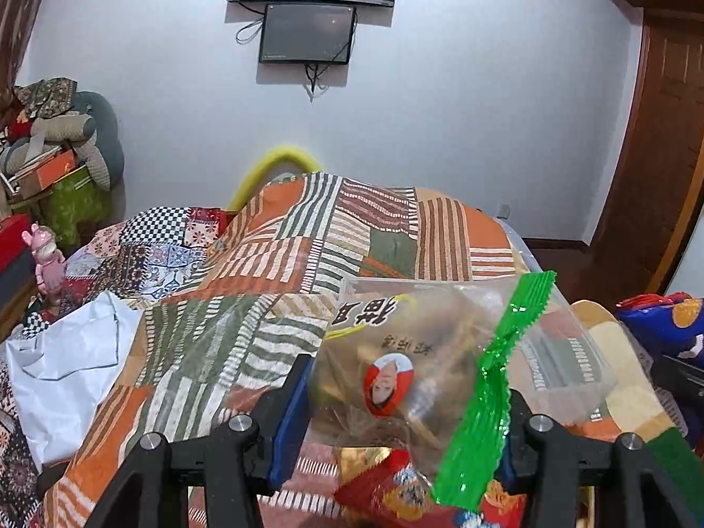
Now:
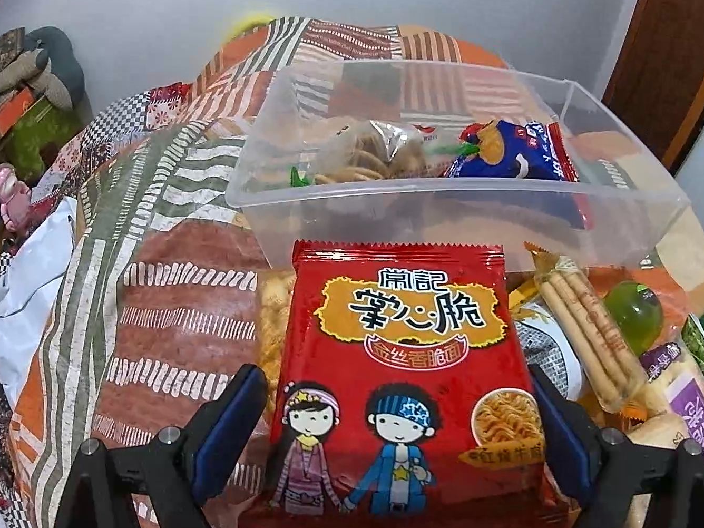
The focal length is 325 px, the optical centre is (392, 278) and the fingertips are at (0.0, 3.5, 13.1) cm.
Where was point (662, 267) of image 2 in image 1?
[609, 417]
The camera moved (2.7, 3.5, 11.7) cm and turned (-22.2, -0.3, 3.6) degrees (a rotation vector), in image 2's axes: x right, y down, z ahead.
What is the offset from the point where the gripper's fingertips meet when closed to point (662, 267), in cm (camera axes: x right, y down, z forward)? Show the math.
Same point in image 1: (609, 417)
Lens distortion: too large to triangulate
Depth ≈ 20.4 cm
Right of the camera ≈ 22.9 cm
Down from the camera ≈ -0.9 cm
Offset = (right, down, depth) − fingertips = (22.9, -0.9, 20.4) − (0.0, 3.5, 13.1) = (22.9, -4.4, 7.3) cm
Between the fingers? no
